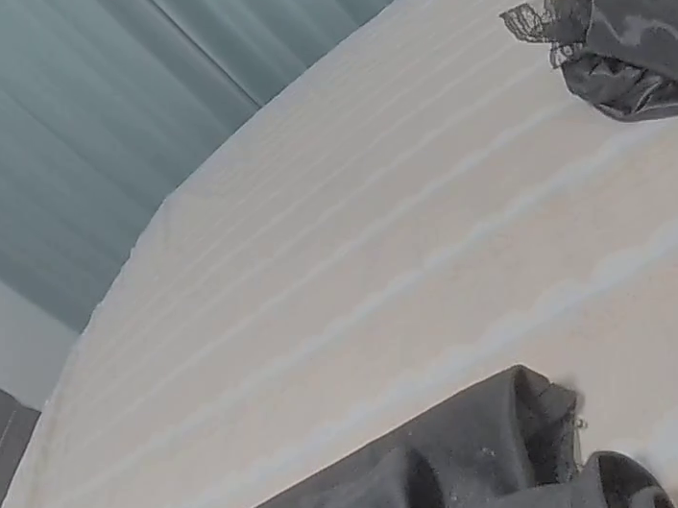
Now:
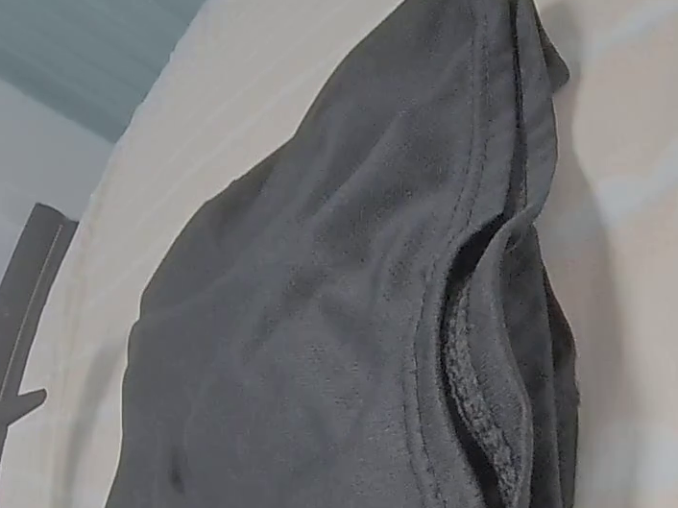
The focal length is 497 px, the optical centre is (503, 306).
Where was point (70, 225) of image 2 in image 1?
[25, 417]
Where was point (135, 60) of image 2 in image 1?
[97, 246]
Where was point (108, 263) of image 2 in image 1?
out of view
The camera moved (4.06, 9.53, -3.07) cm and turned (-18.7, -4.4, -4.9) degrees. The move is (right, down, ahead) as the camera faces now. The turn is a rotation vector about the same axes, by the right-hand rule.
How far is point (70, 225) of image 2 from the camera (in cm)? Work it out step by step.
Same point in image 1: (25, 417)
Lens distortion: too large to triangulate
Depth by eye ≈ 184.2 cm
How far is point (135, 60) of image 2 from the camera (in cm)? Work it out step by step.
Same point in image 1: (97, 246)
Lens distortion: too large to triangulate
Depth by eye ≈ 167.2 cm
